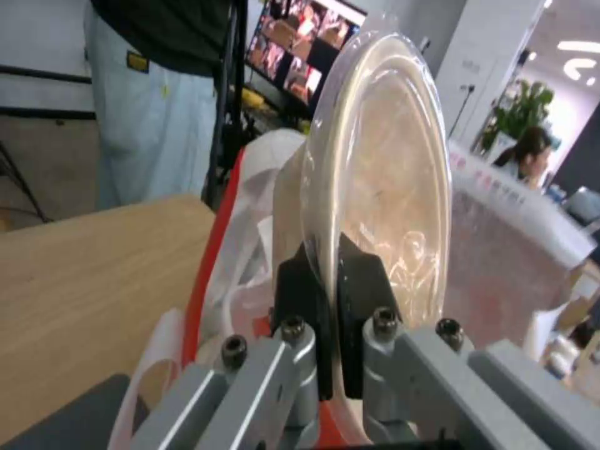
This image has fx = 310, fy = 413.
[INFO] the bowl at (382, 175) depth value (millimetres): 182
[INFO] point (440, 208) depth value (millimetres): 195
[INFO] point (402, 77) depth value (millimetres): 161
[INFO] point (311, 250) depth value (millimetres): 127
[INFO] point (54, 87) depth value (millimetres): 2161
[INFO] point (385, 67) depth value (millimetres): 147
